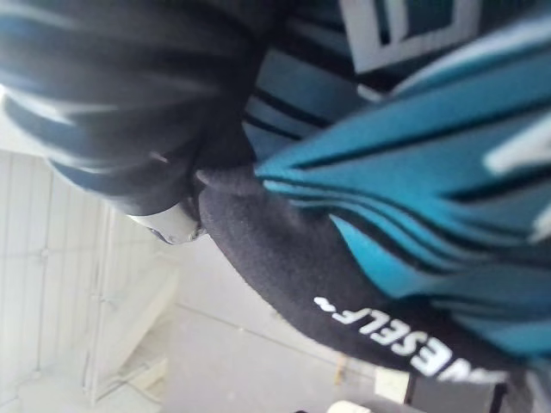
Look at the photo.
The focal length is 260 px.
Prompt: Let me know the depth of pixel 461,119. [inches] A rough figure will do. Don't use digits.
Response: Three inches.

Prompt: How distant is pixel 12,75 from pixel 516,34? [inches] A rough figure will do. Don't use digits.
Response: Seven inches.

Prompt: If you measured straight from pixel 27,40 to pixel 448,88 with a ruler, what would you get? [inches] A rough figure will do. Don't use digits.
Response: Six inches.

Prompt: distance camera pixel 27,40
[inches] A rough figure will do. Don't use digits.
Response: Four inches.

Prompt: Give me the depth of pixel 530,66. [inches] A rough figure will do. Don't use digits.
Response: Three inches.

Prompt: Camera distance of pixel 12,75? [inches] A rough figure will do. Don't use digits.
Response: Four inches.

Prompt: Give the depth of pixel 147,22 relative to the camera. [inches] A rough figure will do. Don't use digits.
Response: Four inches.

